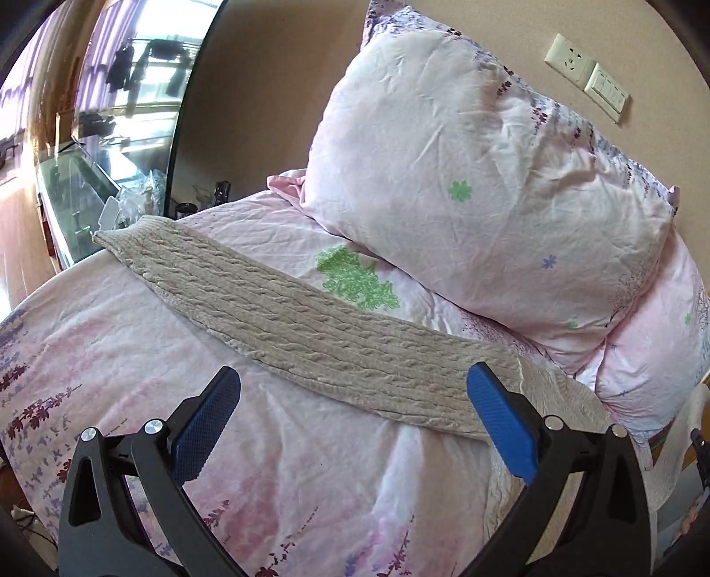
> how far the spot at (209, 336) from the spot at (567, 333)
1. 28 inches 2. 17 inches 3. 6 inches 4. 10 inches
2.
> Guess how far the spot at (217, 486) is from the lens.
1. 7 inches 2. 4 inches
2.
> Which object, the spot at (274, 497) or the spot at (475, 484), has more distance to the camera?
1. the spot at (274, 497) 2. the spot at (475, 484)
2.
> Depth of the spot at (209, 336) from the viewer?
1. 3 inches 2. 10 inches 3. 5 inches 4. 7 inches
4.
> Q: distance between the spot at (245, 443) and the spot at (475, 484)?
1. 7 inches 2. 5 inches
1.
